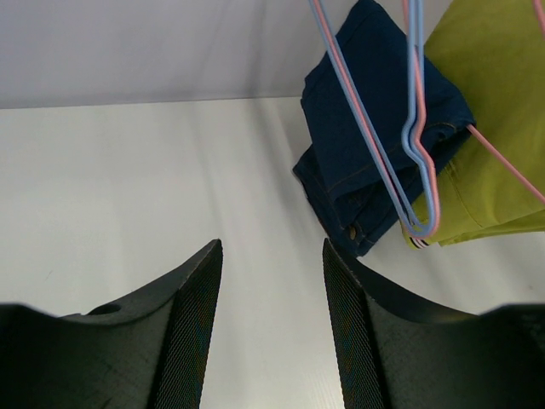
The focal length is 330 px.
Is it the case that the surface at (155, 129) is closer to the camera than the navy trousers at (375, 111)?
No

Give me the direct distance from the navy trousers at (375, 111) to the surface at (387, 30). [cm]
Straight line: 9.7 cm.

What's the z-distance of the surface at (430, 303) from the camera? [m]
The camera is 0.081 m from the surface at (430, 303).

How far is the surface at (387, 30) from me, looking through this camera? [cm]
About 39.7 cm.

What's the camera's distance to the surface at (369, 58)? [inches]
I'd estimate 16.4 in.

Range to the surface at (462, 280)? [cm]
Roughly 57.1 cm from the viewpoint.

